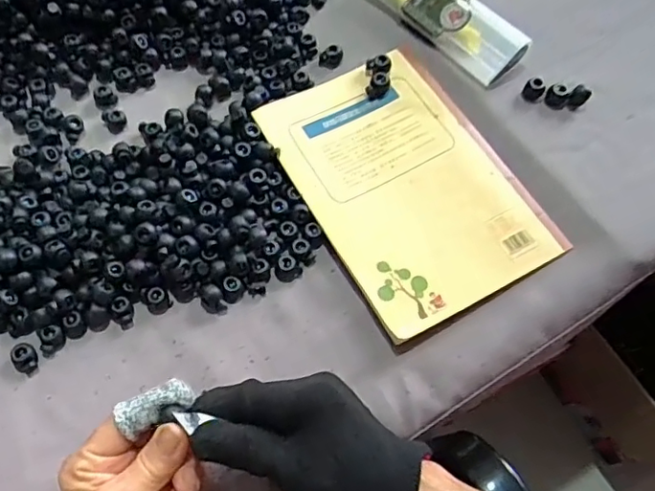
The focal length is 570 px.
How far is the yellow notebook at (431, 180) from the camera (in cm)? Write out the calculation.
Edges: (343, 73), (485, 298)
True size ≈ 19.2 cm
Size in pixels = √((485 - 343)² + (298 - 73)²) = 266 px
Distance from the camera = focal length · true size / size in pixels = 570 · 19.2 / 266 = 41.1 cm
